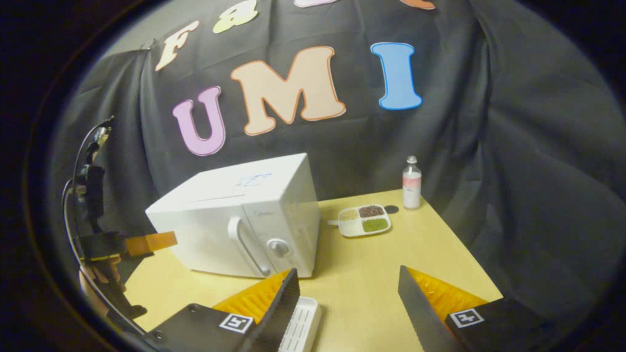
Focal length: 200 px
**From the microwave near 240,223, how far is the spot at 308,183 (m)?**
0.243m

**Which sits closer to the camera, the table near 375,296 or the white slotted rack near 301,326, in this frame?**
the white slotted rack

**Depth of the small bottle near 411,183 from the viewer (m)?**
0.527m

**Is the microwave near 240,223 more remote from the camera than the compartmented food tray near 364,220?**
nope

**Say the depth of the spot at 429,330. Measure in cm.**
5.3cm

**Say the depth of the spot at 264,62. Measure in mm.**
553mm

